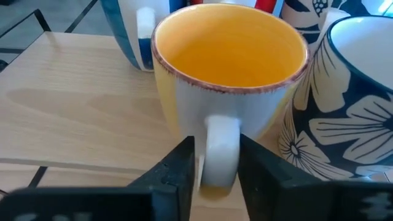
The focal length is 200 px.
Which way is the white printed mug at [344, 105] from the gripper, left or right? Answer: Looks like right.
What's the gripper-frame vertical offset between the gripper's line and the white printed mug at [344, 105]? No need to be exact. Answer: 2 cm up in the tool frame.
